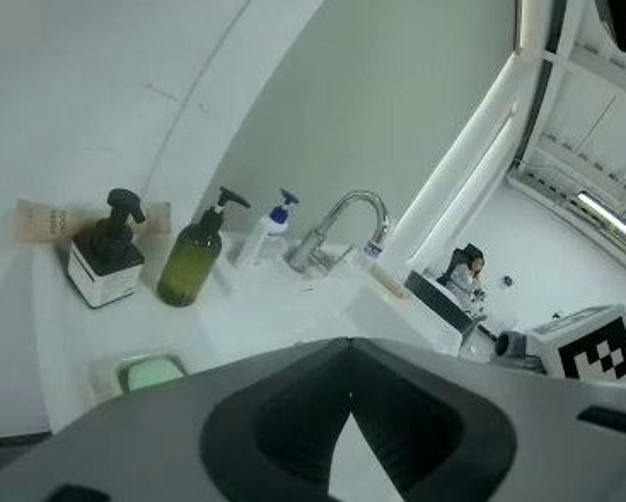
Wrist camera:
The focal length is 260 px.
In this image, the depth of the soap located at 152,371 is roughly 9.0 in.
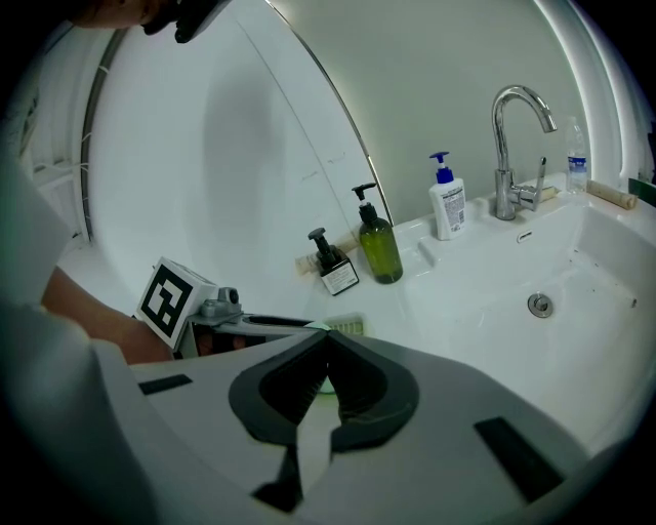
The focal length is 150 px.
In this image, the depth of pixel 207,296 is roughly 5.5 in.
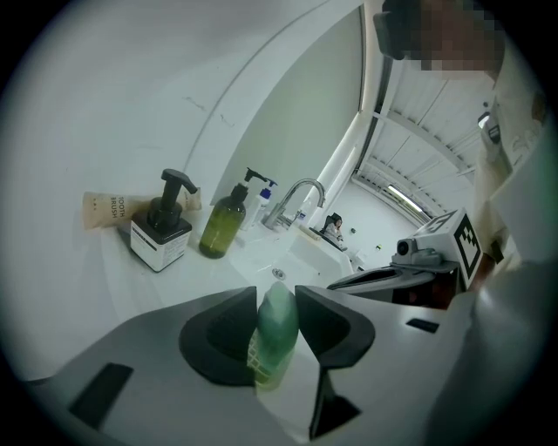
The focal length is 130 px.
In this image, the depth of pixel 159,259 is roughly 5.2 in.
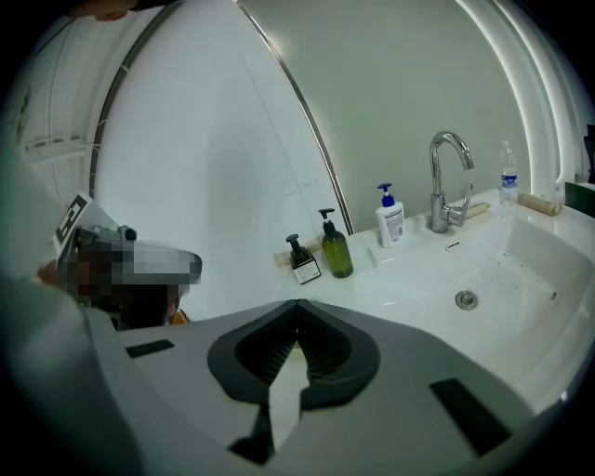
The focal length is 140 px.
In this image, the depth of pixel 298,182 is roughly 15.7 in.
